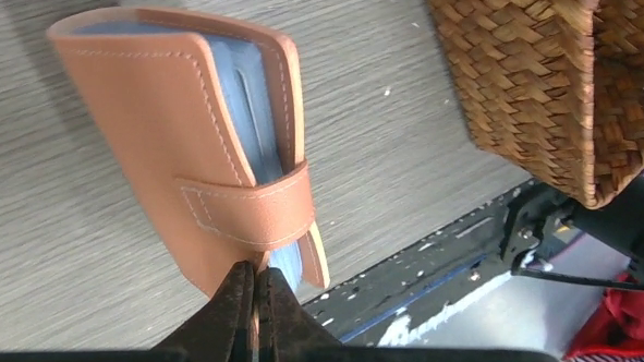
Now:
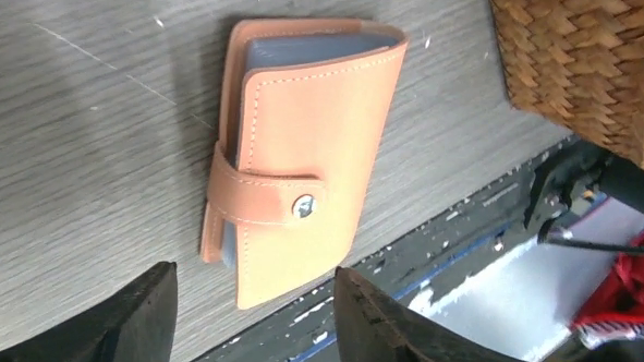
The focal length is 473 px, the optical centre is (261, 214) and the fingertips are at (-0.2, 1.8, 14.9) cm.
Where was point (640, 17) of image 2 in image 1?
[559, 80]
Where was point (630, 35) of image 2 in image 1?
[554, 93]
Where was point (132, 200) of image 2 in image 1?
[115, 227]
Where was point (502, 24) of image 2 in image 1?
[456, 76]
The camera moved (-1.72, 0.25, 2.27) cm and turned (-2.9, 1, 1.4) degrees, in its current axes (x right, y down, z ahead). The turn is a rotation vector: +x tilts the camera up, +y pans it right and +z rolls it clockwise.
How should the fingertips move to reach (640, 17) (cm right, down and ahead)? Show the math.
In image 1: (559, 80)
Lens distortion: small
Without the rotation = (559, 80) rotated by (2.9, -1, -1.4) degrees = (549, 48)
Parallax in x = 549 - 640 = -91 px
Pixels from centre = 549 - 261 = 288 px
Depth = (focal length * move right - pixels from centre * move ahead) / parallax = (473 * (-1.72) - 288 * 2.27) / (-91) = (-813.56 - 653.76) / (-91) = -1467.32 / (-91) = 16.1 cm
Right of the camera: about 13.1 cm
Down from the camera: about -6.8 cm
From the fingertips = (right, down, depth) - fingertips = (13.1, -6.8, 16.1) - (-0.2, 1.8, 14.9) = (13.3, -8.6, 1.2) cm
Between the fingers? no
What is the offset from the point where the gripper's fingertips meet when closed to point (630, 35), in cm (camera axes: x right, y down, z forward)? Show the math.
In image 1: (554, 93)
Lens distortion: small
Without the rotation = (554, 93) rotated by (2.9, -1, -1.4) degrees = (544, 61)
Parallax in x = 544 - 630 = -86 px
Pixels from centre = 544 - 261 = 283 px
Depth = (focal length * move right - pixels from centre * move ahead) / parallax = (473 * (-1.72) - 283 * 2.27) / (-86) = (-813.56 - 642.41) / (-86) = -1455.97 / (-86) = 16.9 cm
Right of the camera: about 13.4 cm
Down from the camera: about -6.5 cm
From the fingertips = (right, down, depth) - fingertips = (13.4, -6.5, 16.9) - (-0.2, 1.8, 14.9) = (13.6, -8.3, 2.0) cm
Between the fingers? no
